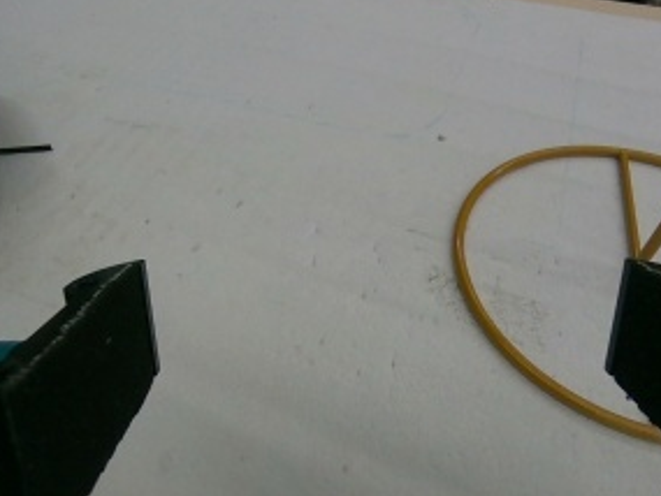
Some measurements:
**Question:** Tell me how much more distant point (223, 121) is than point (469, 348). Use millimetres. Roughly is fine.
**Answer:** 99

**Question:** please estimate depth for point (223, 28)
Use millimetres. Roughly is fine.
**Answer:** 368

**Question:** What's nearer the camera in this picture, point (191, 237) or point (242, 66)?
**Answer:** point (191, 237)

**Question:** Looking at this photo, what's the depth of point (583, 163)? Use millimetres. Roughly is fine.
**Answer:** 262

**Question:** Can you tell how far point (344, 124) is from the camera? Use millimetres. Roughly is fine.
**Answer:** 288

